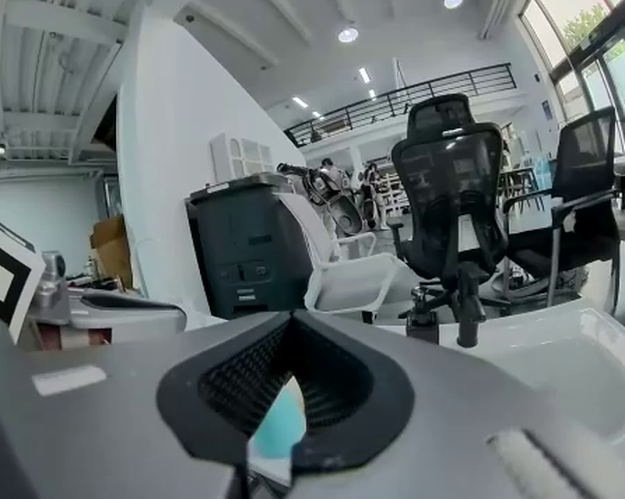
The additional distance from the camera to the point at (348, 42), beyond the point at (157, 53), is 3275 mm.
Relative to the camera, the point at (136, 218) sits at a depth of 839 mm.
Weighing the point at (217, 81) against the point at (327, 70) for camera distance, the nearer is the point at (217, 81).
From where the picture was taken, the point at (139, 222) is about 834 mm away.
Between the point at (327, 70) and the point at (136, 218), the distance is 6187 mm.
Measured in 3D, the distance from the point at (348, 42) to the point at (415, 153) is 6025 mm.
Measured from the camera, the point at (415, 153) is 767 mm away.
